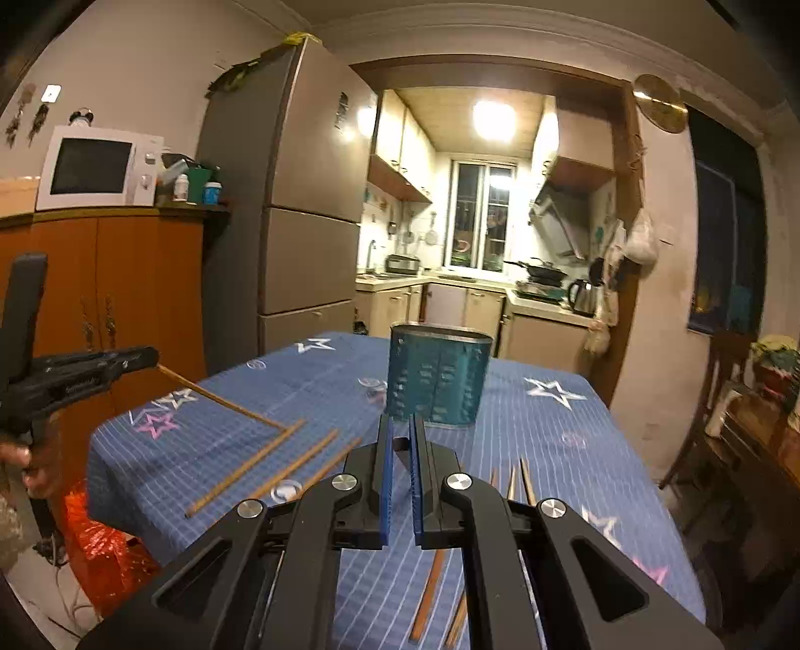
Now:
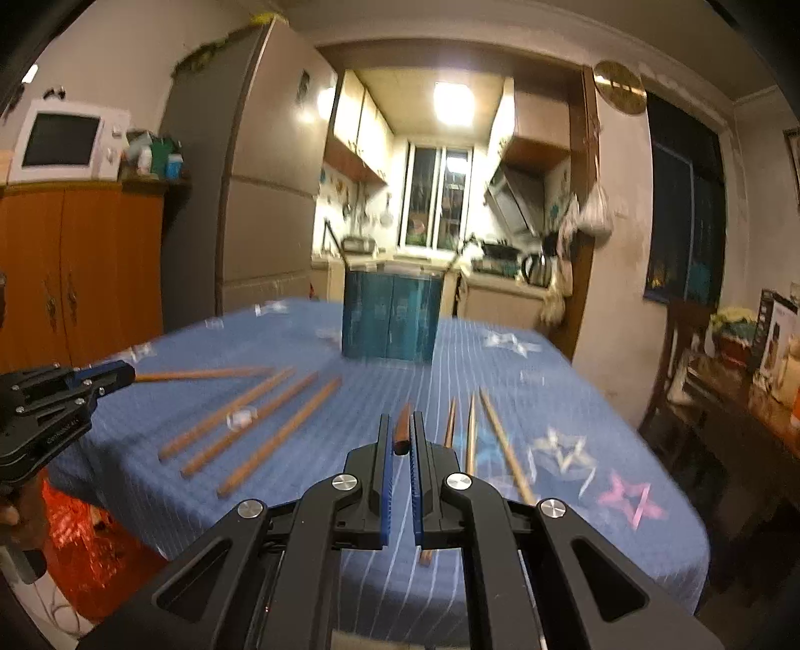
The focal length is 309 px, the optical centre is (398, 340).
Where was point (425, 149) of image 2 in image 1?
[469, 165]
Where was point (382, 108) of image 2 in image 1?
[424, 125]
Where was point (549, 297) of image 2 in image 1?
[594, 328]
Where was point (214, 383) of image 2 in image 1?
[257, 444]
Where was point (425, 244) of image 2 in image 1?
[470, 263]
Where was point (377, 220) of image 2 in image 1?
[422, 239]
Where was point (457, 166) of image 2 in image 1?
[501, 183]
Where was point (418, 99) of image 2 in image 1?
[459, 116]
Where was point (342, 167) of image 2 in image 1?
[386, 186]
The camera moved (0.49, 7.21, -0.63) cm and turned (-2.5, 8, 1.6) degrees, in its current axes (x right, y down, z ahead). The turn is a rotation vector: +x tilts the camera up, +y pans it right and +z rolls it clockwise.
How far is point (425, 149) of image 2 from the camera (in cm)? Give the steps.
Same point in image 1: (469, 165)
Lens distortion: too large to triangulate
Depth by eye ~ 322.8 cm
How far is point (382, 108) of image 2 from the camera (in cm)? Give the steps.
Same point in image 1: (424, 125)
Lens distortion: too large to triangulate
Depth by eye ~ 241.1 cm
